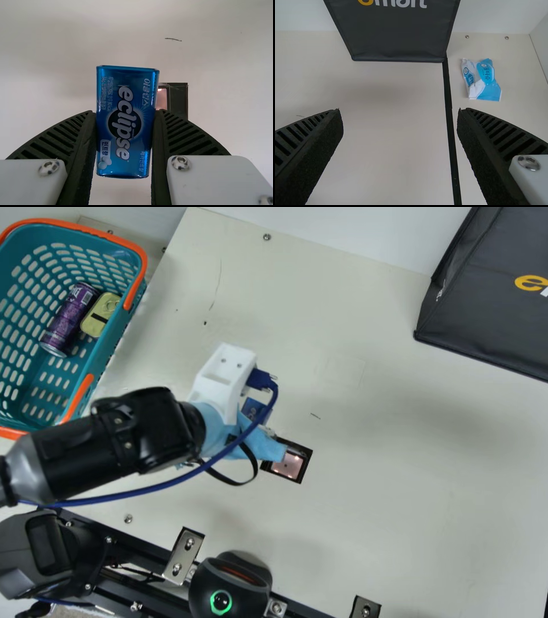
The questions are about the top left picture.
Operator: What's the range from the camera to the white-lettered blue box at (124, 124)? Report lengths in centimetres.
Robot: I'd say 11.0 centimetres.
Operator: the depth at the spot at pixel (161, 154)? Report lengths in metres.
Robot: About 0.081 metres.
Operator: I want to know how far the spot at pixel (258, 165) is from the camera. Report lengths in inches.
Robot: 9.9 inches or so.
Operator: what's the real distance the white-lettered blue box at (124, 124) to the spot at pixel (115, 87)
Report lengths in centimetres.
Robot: roughly 2.5 centimetres
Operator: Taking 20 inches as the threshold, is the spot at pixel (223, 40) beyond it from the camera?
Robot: no
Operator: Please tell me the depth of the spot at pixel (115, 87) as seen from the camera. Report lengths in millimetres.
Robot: 105 millimetres from the camera.
